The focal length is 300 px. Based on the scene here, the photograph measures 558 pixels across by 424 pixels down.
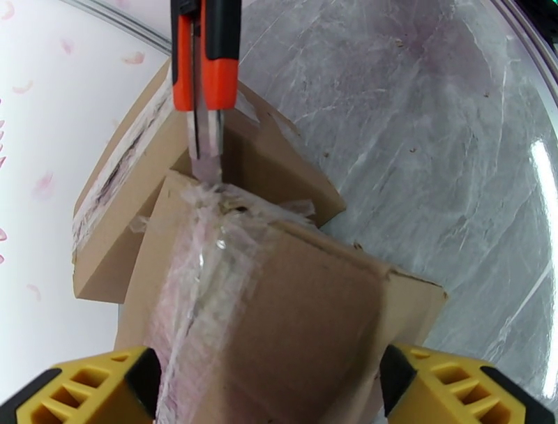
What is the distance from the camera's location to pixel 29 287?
0.38m

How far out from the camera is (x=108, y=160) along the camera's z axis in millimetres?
233

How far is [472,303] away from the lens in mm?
173

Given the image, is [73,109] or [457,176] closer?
[457,176]

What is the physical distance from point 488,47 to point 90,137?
2.261 feet

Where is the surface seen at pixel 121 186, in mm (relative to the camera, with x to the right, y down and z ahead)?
(-112, -24, 197)

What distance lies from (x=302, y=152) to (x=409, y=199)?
0.11 m

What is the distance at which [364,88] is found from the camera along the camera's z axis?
27.7cm

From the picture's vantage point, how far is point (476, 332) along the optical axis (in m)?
0.16

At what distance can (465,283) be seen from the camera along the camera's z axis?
0.592 ft

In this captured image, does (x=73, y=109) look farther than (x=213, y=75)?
Yes

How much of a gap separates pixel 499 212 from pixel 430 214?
2.46 inches

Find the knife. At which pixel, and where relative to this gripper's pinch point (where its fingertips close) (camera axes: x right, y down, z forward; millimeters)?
(205, 70), offset (-27, -103, 6)

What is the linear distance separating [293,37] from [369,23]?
4.90 inches

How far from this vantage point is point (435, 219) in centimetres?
20.8

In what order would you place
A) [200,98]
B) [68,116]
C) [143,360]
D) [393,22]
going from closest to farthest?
[143,360] → [200,98] → [393,22] → [68,116]

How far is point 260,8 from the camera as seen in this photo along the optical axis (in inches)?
18.02

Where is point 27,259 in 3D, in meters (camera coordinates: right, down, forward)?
(-0.448, 0.074, 0.381)
